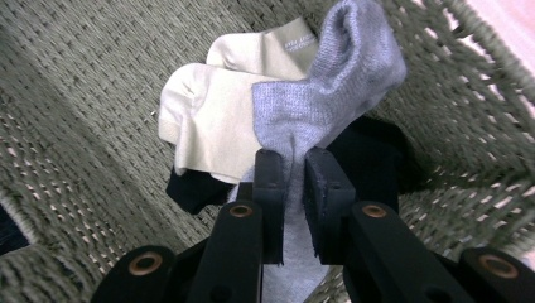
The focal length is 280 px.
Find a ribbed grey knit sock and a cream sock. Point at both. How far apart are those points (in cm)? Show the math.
Ribbed grey knit sock: pixel (307, 109), depth: about 9.2 cm
Cream sock: pixel (205, 123), depth: about 20.4 cm
Offset in the image plane: about 6.0 cm
Depth offset = 20.4 - 9.2 = 11.2 cm
Distance = sqrt(offset in the image plane^2 + depth offset^2) = sqrt(6.0^2 + 11.2^2) = 12.7 cm
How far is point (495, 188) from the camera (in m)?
0.14
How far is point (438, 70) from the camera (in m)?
0.14
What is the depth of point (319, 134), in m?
0.10
